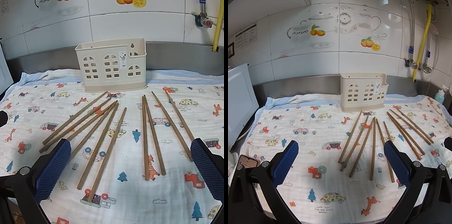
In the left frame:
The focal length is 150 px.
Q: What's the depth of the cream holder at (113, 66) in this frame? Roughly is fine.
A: ~40 centimeters
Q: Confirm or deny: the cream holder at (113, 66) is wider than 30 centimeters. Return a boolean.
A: False
